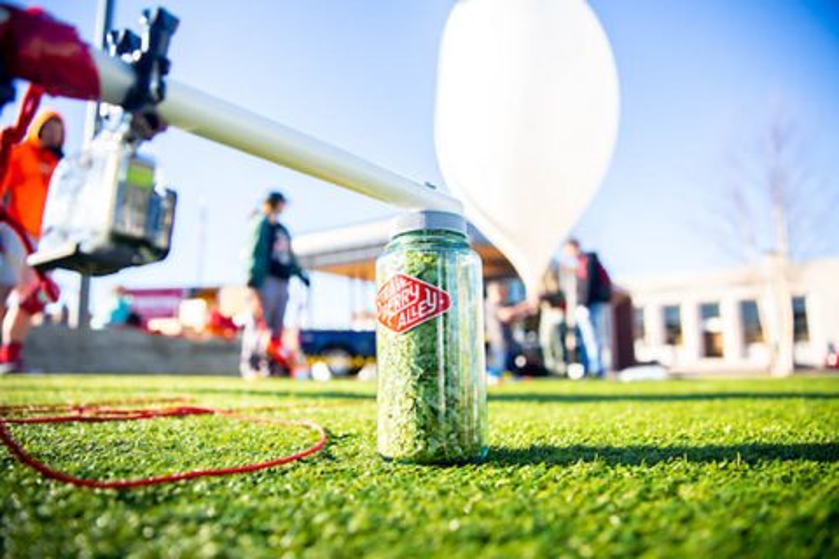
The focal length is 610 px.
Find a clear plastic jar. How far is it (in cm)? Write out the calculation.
Position in the image: (430, 343)
Edge pixels: (427, 212), (432, 462)
Span in the image = sqrt((432 - 427)**2 + (462 - 212)**2) = 250 px
True span ~ 20.6 cm
Distance from the camera = focal length * true span / span in the image = 610 * 20.6 / 250 = 50.3 cm
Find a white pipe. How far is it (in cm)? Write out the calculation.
Position in the image: (273, 140)
Edge pixels: (98, 70), (462, 210)
Span in the image = sqrt((462 - 98)**2 + (210 - 70)**2) = 390 px
True span ~ 30.3 cm
Distance from the camera = focal length * true span / span in the image = 610 * 30.3 / 390 = 47.4 cm
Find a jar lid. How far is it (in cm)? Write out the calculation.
Position in the image: (429, 222)
Edge pixels: (392, 224), (465, 220)
Span in the image = sqrt((465 - 392)**2 + (224 - 220)**2) = 73 px
True span ~ 6.2 cm
Distance from the camera = focal length * true span / span in the image = 610 * 6.2 / 73 = 51.8 cm
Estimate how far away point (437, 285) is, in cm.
50.0
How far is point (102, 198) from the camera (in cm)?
39.5
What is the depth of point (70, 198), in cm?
41.3
